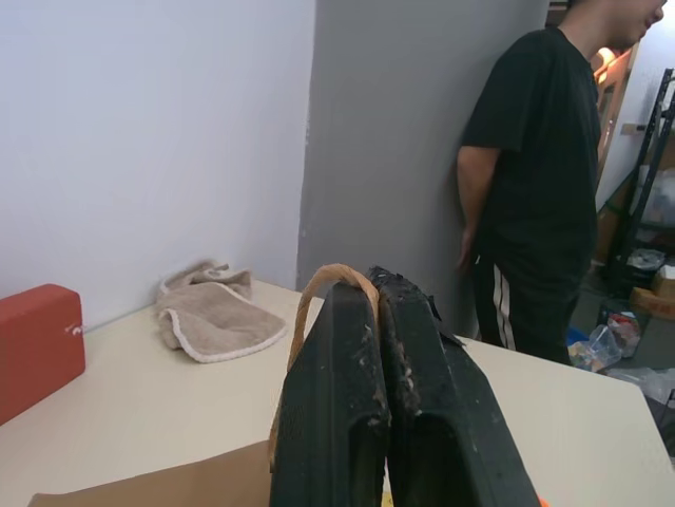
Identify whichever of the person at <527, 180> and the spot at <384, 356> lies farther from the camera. That's the person at <527, 180>.
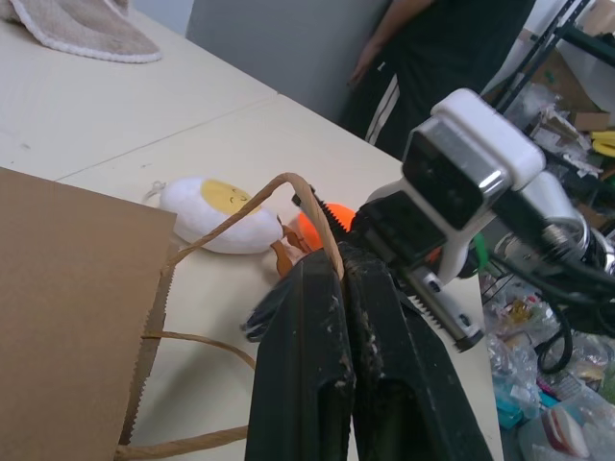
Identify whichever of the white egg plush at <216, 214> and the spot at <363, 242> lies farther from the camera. That's the white egg plush at <216, 214>.
